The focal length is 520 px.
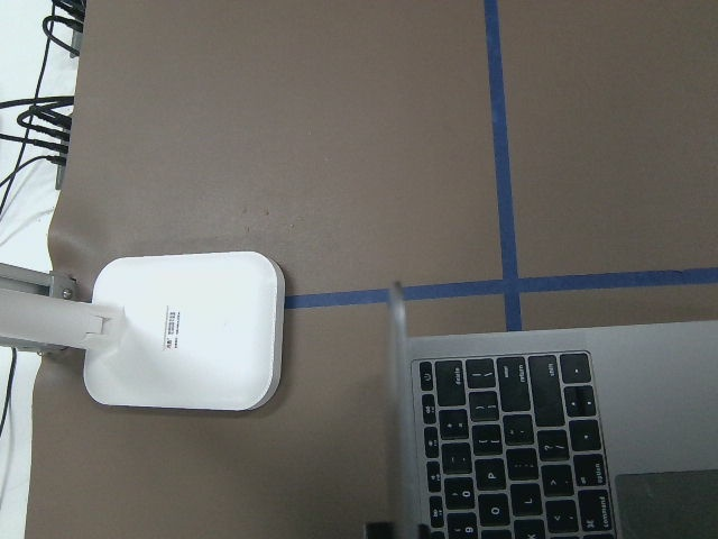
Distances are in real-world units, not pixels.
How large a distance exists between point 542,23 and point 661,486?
0.324m

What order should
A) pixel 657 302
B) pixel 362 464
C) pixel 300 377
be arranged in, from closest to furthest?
pixel 657 302 → pixel 362 464 → pixel 300 377

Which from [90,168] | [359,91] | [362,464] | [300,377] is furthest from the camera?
[90,168]

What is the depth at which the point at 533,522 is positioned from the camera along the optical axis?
31.5cm

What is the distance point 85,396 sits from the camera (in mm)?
435

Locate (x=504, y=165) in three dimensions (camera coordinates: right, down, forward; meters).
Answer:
(0.104, -0.076, 0.375)

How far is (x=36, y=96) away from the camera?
24.19 inches

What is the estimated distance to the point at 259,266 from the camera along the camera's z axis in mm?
398

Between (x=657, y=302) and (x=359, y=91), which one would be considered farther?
(x=359, y=91)

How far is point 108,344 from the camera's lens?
41.1 cm

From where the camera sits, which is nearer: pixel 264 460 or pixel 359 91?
pixel 264 460

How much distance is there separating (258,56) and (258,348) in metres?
0.255

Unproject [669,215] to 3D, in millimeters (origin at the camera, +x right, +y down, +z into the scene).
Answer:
(201, -37, 337)

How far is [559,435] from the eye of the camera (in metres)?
0.323

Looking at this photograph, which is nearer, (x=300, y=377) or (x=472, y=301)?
(x=472, y=301)

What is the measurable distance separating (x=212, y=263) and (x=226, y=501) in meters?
0.178

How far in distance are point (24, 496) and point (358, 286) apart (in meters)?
0.413

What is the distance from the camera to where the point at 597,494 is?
1.017 feet

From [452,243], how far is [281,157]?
160mm

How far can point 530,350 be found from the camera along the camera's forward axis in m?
0.339

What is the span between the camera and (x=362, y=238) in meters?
0.394

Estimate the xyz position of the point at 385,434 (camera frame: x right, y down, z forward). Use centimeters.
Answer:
(1.8, 11.2, 36.0)

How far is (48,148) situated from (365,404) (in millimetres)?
476
